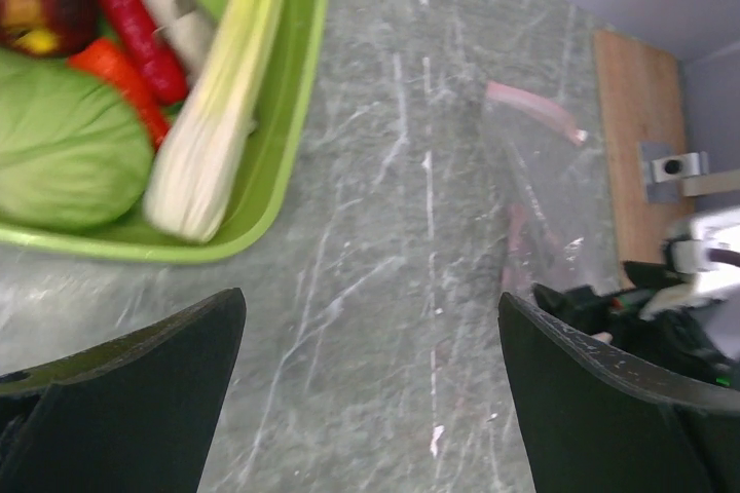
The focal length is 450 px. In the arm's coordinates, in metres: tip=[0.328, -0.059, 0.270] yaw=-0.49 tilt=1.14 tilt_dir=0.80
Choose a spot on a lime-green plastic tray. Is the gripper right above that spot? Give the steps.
Lime-green plastic tray: at (266, 166)
Where the gripper would land: (219, 316)
Error right in the picture ≈ 0.016 m
Error up in the picture ≈ 0.115 m
Picture right, in the arm's axes = (cos(yaw), sin(yaw)) = (cos(-0.49), sin(-0.49)) = (0.882, -0.471)
Picture up, in the arm's axes = (-sin(yaw), cos(yaw)) = (0.471, 0.882)
Move = error right × picture right + error up × picture up = 0.016 × (0.882, -0.471) + 0.115 × (0.471, 0.882) = (0.068, 0.094) m
New position = tip + move = (0.328, -0.059) + (0.068, 0.094) = (0.396, 0.035) m
Length of the move = √(0.068² + 0.094²) = 0.116 m
Lined up (within 0.02 m)? 0.116 ≥ 0.02, so no
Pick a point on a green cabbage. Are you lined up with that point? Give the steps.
Green cabbage: at (51, 139)
Where the gripper would land: (219, 316)
Error right in the picture ≈ -0.116 m
Error up in the picture ≈ 0.094 m
Picture right, in the arm's axes = (cos(yaw), sin(yaw)) = (cos(-0.49), sin(-0.49)) = (0.882, -0.471)
Picture up, in the arm's axes = (-sin(yaw), cos(yaw)) = (0.471, 0.882)
Move = error right × picture right + error up × picture up = -0.116 × (0.882, -0.471) + 0.094 × (0.471, 0.882) = (-0.058, 0.138) m
New position = tip + move = (0.328, -0.059) + (-0.058, 0.138) = (0.270, 0.079) m
Length of the move = √((-0.058)² + 0.138²) = 0.150 m
Lined up (within 0.02 m)? 0.150 ≥ 0.02, so no
